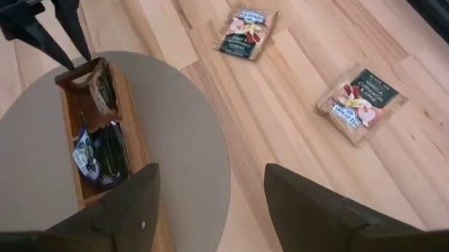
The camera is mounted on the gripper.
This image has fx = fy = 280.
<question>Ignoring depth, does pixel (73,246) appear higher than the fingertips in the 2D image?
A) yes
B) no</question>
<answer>B)</answer>
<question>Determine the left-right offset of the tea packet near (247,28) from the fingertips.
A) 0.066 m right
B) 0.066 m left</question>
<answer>A)</answer>
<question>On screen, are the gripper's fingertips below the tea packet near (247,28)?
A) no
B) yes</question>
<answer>B)</answer>
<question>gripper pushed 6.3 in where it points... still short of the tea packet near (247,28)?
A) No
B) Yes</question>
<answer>B)</answer>
